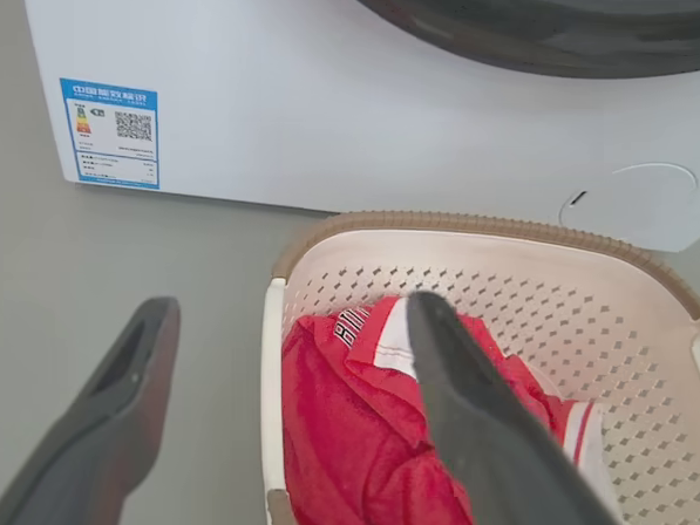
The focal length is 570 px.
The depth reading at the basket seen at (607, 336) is 20.0 inches.
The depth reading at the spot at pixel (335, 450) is 15.9 inches.
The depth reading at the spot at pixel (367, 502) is 15.1 inches.
